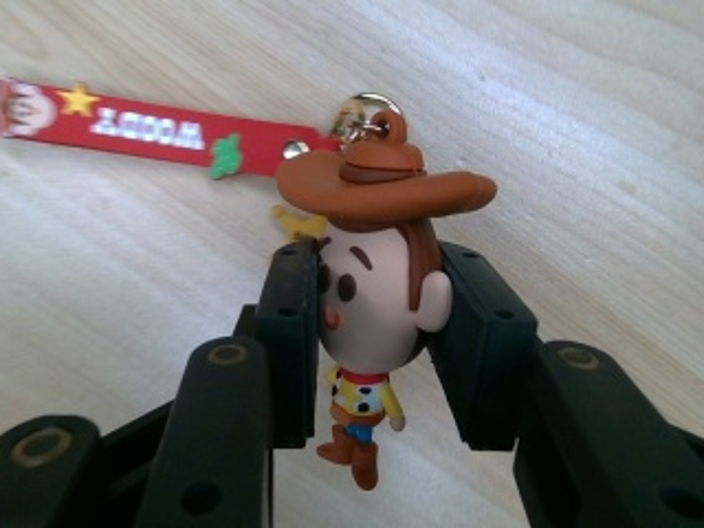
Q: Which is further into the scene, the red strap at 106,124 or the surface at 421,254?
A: The red strap at 106,124 sits farther back.
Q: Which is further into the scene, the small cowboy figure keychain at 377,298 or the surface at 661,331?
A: The surface at 661,331 sits farther back.
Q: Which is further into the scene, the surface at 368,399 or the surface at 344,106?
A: The surface at 344,106 sits farther back.
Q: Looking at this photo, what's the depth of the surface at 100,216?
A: 15.4 cm from the camera.
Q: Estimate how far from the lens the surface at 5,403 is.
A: Maybe 15.8 cm.
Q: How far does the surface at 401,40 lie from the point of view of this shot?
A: Approximately 15.3 cm.
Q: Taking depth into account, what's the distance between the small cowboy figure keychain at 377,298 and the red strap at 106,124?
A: It comes to 10.8 cm.
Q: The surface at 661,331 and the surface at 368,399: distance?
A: I get 12.2 cm.
